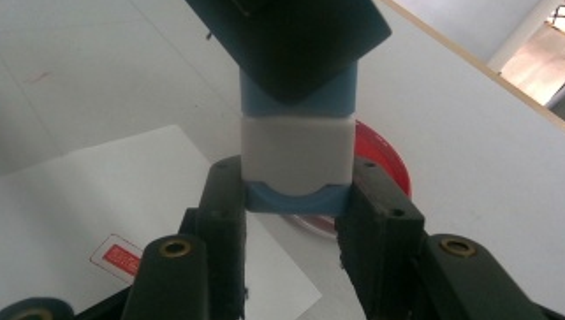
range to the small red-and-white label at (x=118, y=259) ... 132 millimeters
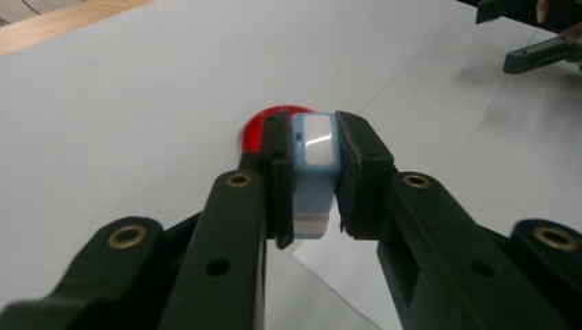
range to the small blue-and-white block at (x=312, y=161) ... 98 millimeters
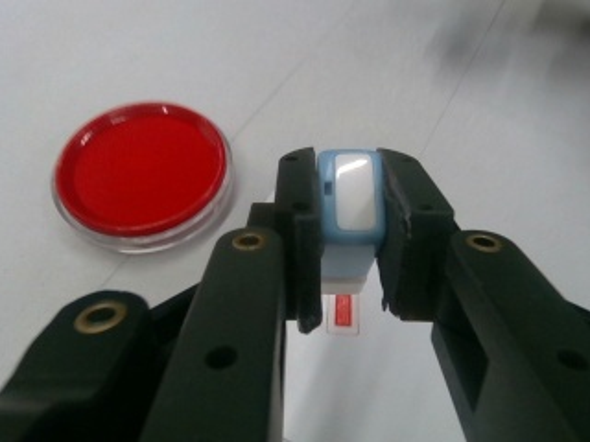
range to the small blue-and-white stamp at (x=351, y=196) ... 100 millimeters
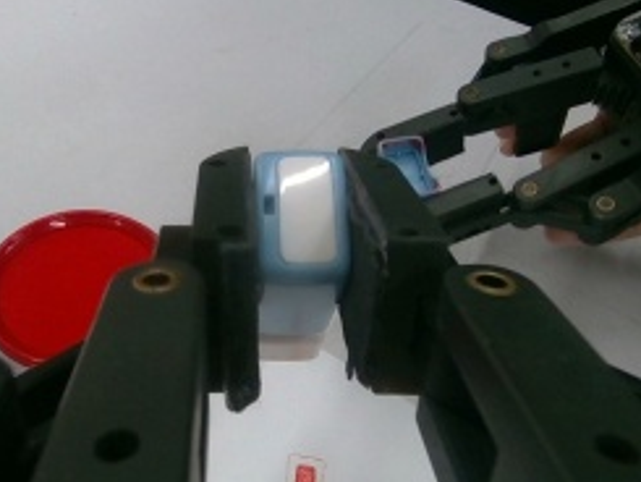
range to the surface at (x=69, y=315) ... 203 millimeters
